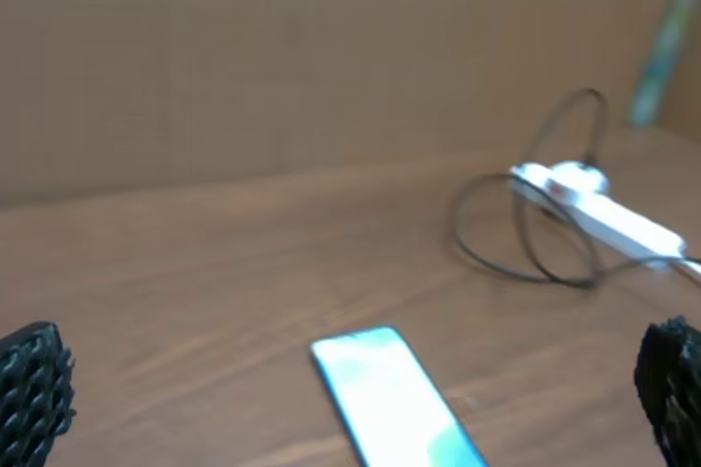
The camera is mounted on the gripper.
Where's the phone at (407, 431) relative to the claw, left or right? right
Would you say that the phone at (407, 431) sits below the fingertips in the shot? yes
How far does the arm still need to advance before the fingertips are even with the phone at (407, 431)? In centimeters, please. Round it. 19
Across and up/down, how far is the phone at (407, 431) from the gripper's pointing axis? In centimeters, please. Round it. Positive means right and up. 4, -27
